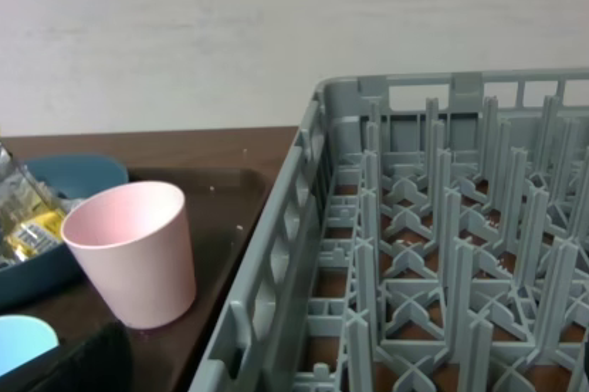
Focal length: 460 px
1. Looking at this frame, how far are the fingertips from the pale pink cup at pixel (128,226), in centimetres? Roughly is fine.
29 cm away.
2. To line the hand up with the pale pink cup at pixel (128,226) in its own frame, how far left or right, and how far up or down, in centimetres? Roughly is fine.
Move 16 cm left and 9 cm down.
